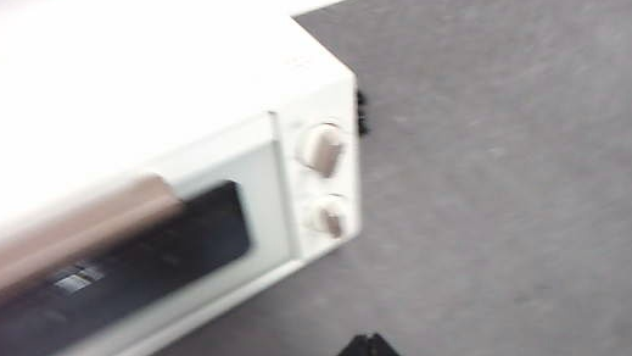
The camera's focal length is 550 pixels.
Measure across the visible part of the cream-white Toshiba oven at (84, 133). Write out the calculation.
Actual size ≈ 28.5 cm
Edge pixels: (11, 8), (197, 326)
Apparent size = √((197 − 11)² + (326 − 8)²) = 368 px
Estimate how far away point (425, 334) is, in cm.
48.8
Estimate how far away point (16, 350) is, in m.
0.37
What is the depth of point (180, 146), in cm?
33.4
